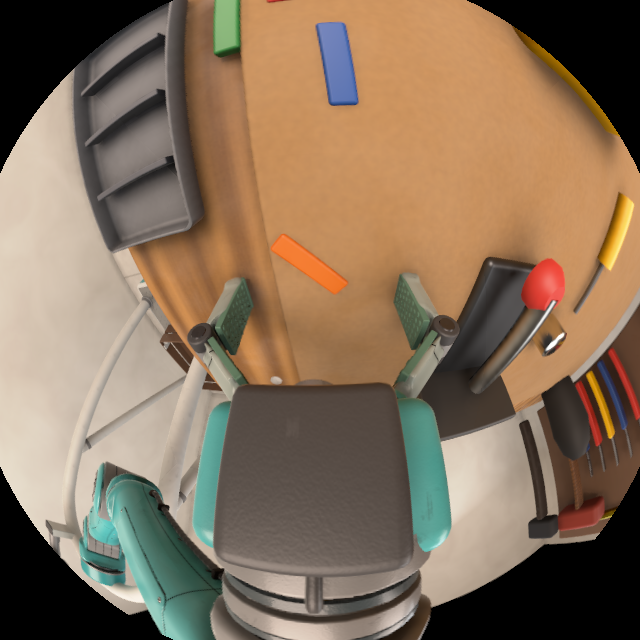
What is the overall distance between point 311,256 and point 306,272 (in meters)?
0.011

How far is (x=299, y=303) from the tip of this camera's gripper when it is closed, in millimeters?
18

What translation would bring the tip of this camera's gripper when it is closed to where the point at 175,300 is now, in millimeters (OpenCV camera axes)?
(-117, 5, 8)

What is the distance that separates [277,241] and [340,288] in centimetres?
4.7

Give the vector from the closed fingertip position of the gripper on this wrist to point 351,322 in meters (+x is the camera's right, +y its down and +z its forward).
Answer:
(0.022, 0.023, 0.018)

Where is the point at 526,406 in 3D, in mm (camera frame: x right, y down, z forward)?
(841, 352, 517)

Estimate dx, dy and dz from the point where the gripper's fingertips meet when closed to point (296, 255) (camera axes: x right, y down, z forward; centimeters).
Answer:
(-1.4, -1.4, -2.3)

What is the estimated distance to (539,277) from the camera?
77 mm

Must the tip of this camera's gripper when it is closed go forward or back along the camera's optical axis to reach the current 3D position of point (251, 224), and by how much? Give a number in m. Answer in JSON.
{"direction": "back", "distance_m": 0.029}

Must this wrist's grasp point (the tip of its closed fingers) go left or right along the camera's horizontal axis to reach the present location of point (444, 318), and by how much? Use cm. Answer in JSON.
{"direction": "right", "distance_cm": 6.0}

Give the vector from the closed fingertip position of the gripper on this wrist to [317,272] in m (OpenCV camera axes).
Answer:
(-0.002, -0.006, -0.015)

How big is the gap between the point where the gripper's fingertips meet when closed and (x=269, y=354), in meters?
0.091

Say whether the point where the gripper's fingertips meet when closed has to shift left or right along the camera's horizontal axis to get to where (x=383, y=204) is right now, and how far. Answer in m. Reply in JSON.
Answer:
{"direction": "right", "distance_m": 0.031}

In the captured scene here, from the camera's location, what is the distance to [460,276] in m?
0.120

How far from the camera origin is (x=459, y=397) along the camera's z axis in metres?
0.174

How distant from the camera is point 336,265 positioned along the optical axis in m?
0.119

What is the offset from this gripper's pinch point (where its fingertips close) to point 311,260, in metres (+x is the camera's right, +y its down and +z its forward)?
(-0.006, -0.012, -0.021)

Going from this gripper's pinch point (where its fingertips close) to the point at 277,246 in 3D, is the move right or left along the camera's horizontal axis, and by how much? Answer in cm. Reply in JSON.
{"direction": "left", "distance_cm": 2.4}

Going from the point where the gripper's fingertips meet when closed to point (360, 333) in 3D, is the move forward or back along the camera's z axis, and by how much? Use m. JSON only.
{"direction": "forward", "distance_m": 0.026}
